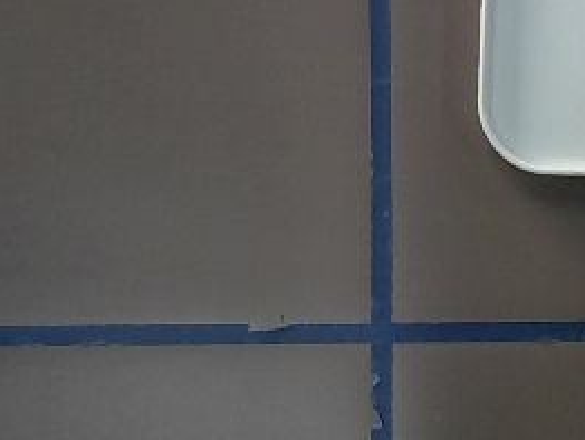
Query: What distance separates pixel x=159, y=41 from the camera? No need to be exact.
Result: approximately 519 millimetres
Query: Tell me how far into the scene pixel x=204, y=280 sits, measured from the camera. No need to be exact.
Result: approximately 508 millimetres
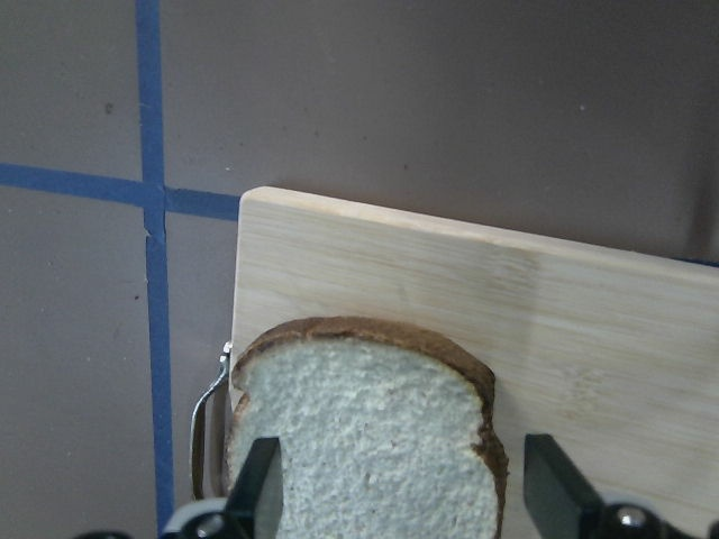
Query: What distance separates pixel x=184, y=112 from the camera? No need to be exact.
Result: approximately 193 millimetres
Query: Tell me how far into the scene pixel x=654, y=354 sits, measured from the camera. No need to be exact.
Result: approximately 156 millimetres
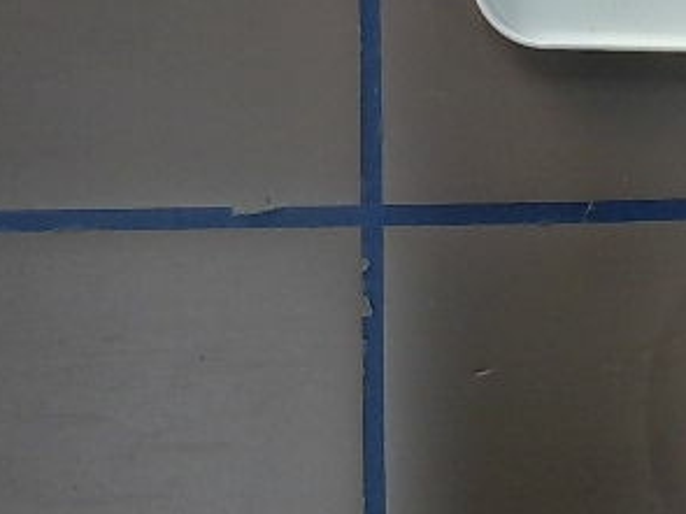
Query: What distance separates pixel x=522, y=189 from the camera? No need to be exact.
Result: approximately 491 millimetres
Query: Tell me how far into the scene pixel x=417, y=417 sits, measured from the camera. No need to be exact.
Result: approximately 502 millimetres
